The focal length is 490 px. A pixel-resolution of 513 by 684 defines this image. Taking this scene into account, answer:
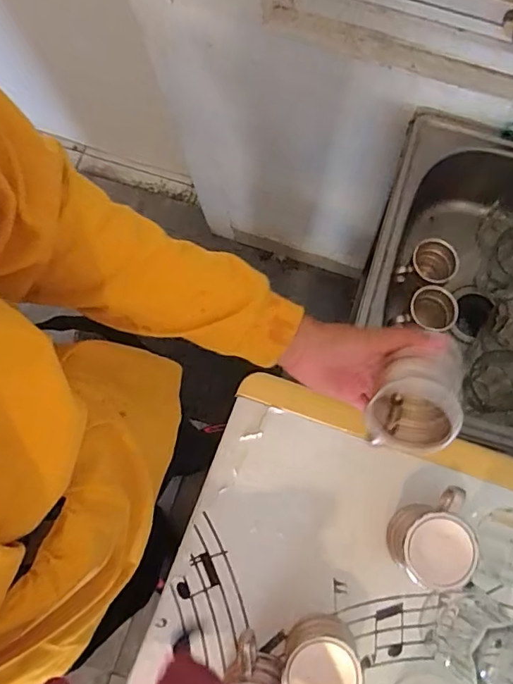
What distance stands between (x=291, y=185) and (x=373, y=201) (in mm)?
196

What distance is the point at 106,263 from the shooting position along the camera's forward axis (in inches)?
15.11

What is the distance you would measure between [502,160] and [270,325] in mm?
563

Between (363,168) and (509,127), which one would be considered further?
(363,168)

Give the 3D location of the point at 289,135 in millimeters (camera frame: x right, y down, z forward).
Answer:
(72, -410, 1021)

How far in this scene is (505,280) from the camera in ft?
2.560

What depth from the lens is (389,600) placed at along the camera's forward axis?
51.4cm

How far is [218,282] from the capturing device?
1.347 feet

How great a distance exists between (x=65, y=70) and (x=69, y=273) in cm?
86.4

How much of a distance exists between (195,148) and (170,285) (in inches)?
34.23

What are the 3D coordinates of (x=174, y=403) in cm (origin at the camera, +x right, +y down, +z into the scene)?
(-8.7, 7.0, 55.0)

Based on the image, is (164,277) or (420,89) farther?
(420,89)

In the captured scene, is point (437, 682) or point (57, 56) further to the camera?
point (57, 56)

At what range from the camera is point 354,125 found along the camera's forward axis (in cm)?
91.7

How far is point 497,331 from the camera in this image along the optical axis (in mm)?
761

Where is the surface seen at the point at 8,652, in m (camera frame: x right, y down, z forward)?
(-0.182, 0.231, 0.372)

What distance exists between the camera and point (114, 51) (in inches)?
38.76

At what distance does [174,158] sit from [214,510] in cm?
91.1

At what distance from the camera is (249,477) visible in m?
0.570

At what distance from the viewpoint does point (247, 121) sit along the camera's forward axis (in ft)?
3.389

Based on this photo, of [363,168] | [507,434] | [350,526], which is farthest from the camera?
[363,168]

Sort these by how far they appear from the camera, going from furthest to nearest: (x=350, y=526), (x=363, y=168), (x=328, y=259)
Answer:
(x=328, y=259)
(x=363, y=168)
(x=350, y=526)

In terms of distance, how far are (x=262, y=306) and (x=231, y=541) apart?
0.291m
